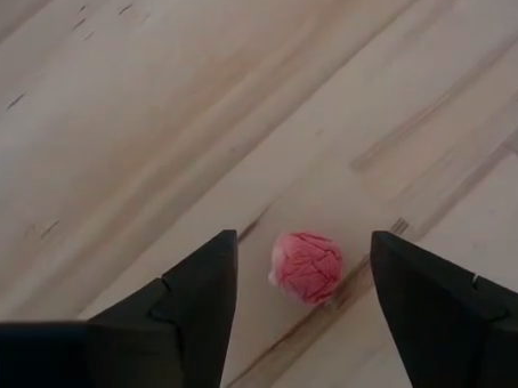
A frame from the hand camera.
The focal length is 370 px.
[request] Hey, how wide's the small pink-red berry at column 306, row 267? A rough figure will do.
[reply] 0.03m
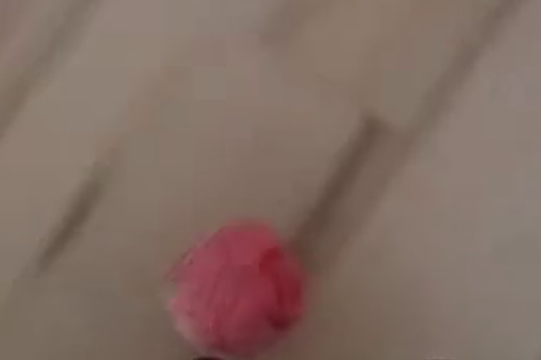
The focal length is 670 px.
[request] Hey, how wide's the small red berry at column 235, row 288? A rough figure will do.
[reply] 0.03m
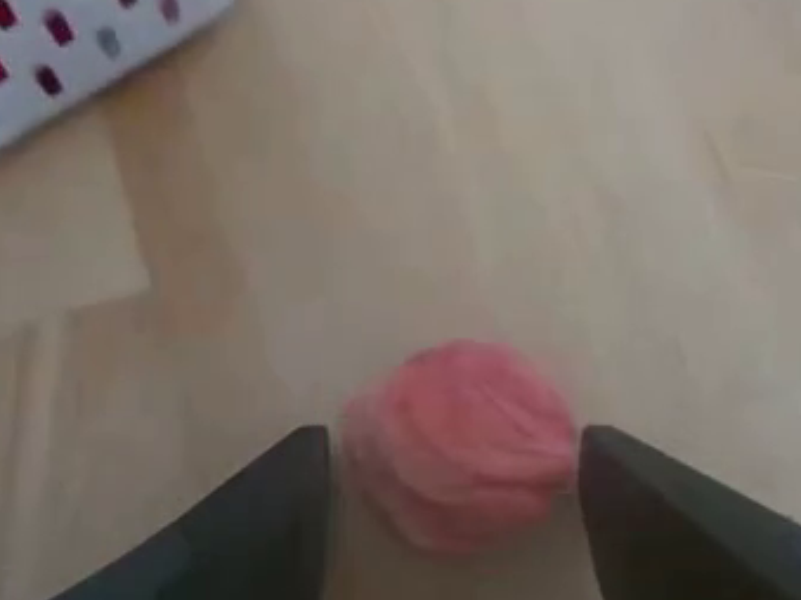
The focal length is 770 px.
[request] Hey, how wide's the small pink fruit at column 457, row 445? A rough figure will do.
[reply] 0.03m
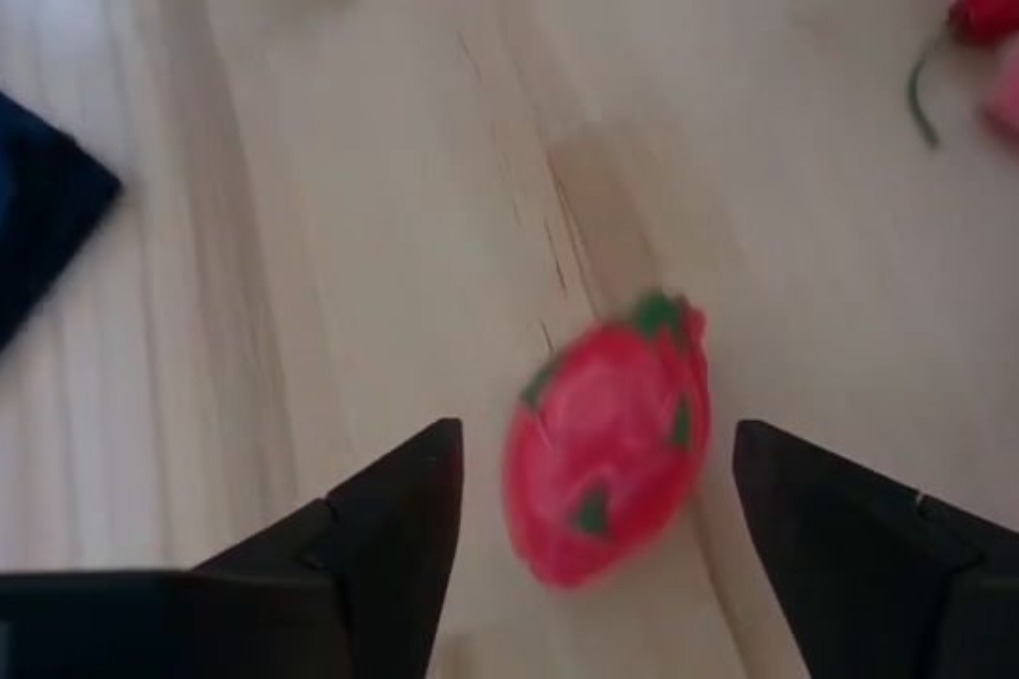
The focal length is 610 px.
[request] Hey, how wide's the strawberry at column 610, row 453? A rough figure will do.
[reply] 0.06m
